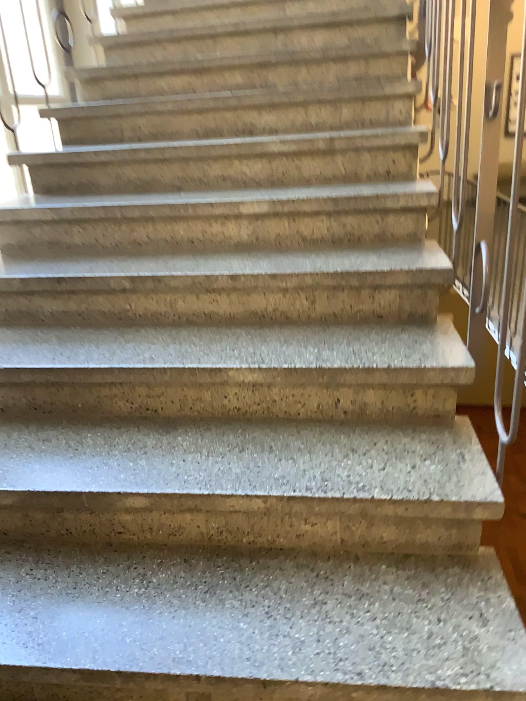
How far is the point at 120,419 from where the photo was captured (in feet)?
5.23

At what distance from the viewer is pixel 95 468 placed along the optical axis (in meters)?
1.38

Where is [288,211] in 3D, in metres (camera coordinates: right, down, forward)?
(0.09, -0.44, 1.95)

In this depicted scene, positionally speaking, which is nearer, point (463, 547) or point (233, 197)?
point (463, 547)

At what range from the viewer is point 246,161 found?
2232 millimetres

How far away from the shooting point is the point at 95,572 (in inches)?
50.5

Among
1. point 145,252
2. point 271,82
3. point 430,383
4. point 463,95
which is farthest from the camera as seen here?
point 271,82

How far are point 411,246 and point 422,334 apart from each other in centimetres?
36

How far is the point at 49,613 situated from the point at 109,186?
1.59 m

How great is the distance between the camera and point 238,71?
2.61 metres

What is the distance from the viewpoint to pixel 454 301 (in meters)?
1.56

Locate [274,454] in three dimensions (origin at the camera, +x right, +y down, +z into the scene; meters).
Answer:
(0.03, 0.26, 1.37)

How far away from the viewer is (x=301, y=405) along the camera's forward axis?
1522mm

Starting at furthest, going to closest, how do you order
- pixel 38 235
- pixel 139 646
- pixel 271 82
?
pixel 271 82 → pixel 38 235 → pixel 139 646

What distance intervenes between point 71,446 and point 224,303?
1.97 ft

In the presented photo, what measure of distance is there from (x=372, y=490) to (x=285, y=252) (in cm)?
91

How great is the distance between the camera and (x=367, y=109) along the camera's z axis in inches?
91.2

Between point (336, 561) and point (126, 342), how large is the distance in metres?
0.82

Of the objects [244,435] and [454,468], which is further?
[244,435]

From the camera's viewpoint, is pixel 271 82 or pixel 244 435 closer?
pixel 244 435

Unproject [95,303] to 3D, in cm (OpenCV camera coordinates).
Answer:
(-52, -12, 183)

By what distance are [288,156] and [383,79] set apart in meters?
0.59

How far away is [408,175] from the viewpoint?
2.10m
